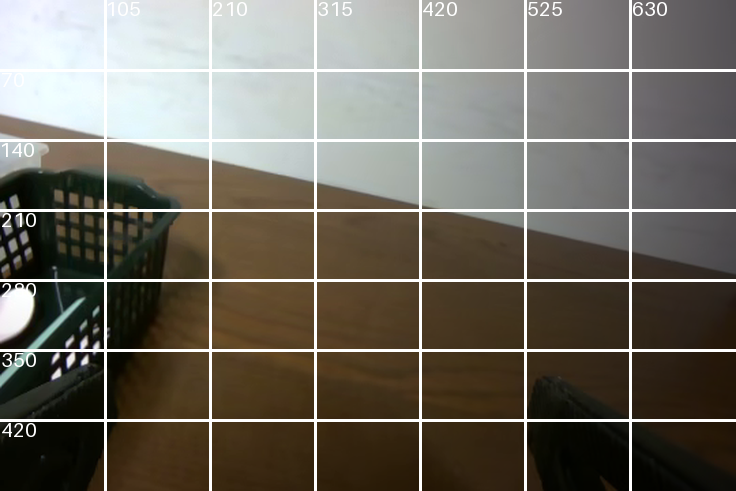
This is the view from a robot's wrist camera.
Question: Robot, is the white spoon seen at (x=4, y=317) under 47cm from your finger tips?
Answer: Yes

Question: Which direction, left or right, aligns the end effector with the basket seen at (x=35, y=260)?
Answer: Left

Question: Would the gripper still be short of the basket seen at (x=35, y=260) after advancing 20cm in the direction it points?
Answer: Yes

